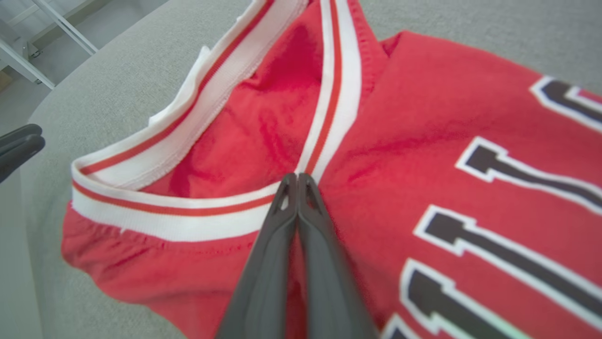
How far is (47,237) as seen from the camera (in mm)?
142

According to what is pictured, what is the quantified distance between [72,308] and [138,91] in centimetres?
16.1

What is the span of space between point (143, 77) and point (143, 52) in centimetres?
5.0

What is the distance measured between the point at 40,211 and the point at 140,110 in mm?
98

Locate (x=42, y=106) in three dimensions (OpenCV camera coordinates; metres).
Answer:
(-0.270, -0.064, 0.231)

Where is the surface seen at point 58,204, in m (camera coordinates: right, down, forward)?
(-0.165, 0.026, 0.152)

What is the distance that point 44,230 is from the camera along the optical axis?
0.477 ft

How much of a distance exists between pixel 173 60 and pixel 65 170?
125 mm

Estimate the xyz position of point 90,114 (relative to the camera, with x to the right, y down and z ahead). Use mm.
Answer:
(-181, -45, 195)

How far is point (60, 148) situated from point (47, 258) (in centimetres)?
9.4

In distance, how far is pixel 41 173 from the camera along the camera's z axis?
17.4cm

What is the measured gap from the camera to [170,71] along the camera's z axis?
7.91 inches

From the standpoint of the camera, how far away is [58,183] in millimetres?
162

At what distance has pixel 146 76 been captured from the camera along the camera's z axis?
0.205m

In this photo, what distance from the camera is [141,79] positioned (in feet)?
0.669

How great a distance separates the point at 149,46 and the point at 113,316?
0.248 meters

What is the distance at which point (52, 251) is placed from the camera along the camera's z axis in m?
0.136

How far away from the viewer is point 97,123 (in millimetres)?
186
